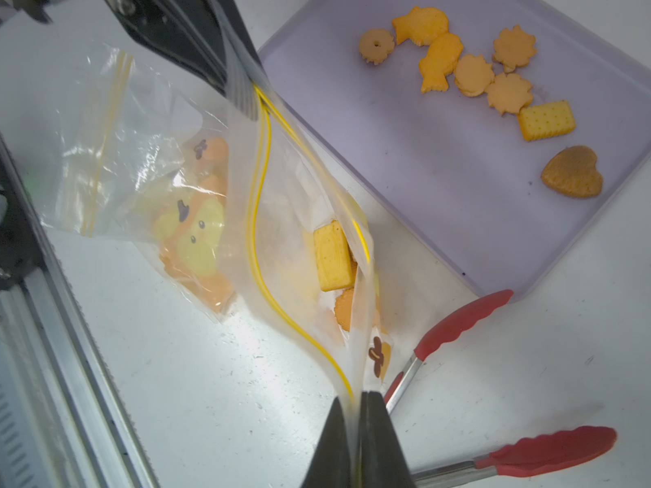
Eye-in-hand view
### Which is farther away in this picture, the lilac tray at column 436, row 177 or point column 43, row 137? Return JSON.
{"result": "point column 43, row 137"}

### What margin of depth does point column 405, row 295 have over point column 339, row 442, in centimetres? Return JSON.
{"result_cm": 19.6}

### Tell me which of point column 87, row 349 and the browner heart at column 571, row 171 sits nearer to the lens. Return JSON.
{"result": "browner heart at column 571, row 171"}

